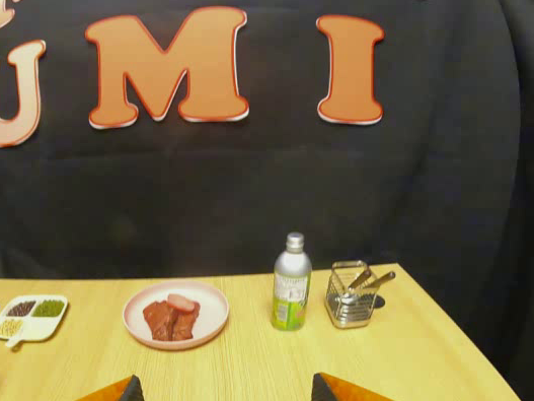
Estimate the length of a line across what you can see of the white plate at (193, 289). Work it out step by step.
Actual span ≈ 21.1 cm
Opposite edges: (123, 315), (227, 315)
Apparent span = 227 - 123 = 104 px
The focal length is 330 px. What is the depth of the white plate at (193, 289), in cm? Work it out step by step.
Depth = focal length · actual span / apparent span = 330 · 21.1 / 104 = 67.0 cm
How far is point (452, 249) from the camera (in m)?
0.78
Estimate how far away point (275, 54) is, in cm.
60.3
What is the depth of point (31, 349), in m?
0.54
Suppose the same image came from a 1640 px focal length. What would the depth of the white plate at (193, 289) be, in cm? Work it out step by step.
Depth = focal length · actual span / apparent span = 1640 · 21.1 / 104 = 332.7 cm
